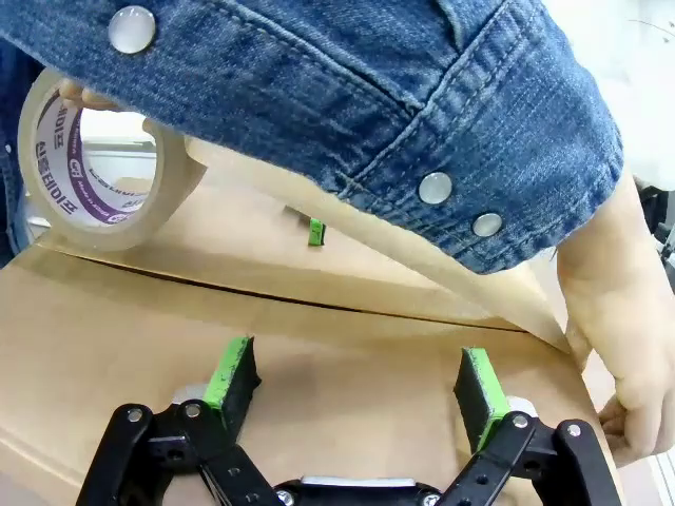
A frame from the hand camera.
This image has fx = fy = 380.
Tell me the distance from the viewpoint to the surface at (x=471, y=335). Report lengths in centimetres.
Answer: 19
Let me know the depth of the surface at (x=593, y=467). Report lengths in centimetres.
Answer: 8
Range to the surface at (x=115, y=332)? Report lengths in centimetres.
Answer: 16
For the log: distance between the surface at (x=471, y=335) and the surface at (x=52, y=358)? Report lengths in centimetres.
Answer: 21
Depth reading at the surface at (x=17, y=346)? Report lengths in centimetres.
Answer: 13
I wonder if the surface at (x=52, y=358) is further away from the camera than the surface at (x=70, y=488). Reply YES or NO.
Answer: YES
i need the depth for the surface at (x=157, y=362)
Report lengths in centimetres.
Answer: 15
